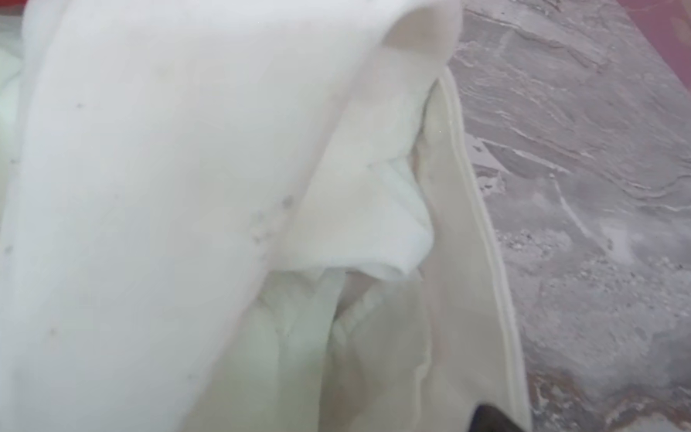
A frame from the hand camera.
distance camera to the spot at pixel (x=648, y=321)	241 mm
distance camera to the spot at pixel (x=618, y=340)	233 mm
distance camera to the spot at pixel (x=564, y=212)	261 mm
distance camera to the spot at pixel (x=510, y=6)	340 mm
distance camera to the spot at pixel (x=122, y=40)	79 mm
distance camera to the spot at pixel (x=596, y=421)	213 mm
